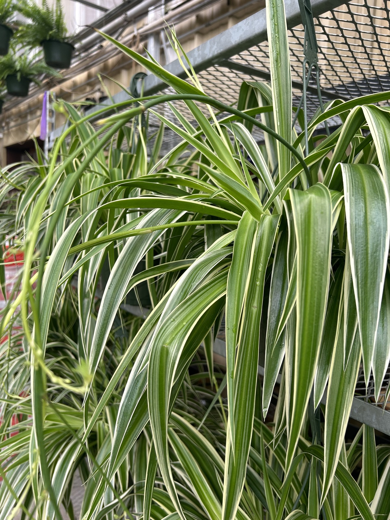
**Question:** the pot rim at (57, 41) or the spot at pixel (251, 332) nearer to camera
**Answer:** The spot at pixel (251, 332), by the look of it.

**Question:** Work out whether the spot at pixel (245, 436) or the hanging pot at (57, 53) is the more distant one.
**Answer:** The hanging pot at (57, 53) is further.

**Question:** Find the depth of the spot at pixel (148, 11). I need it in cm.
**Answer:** Looks like 361.1 cm.

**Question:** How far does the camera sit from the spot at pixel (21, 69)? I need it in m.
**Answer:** Somewhere near 4.253 m.

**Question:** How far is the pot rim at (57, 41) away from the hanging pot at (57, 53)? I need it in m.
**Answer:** Best guess: 0.089 m.

